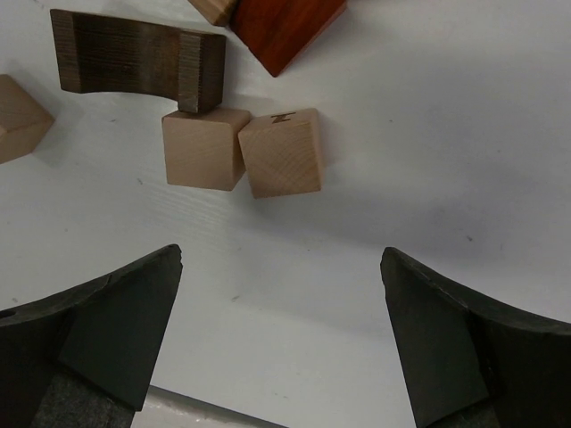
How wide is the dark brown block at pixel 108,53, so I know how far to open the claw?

0.029 metres

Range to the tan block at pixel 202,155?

0.146 metres

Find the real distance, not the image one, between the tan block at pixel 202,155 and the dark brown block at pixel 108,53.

0.057 metres

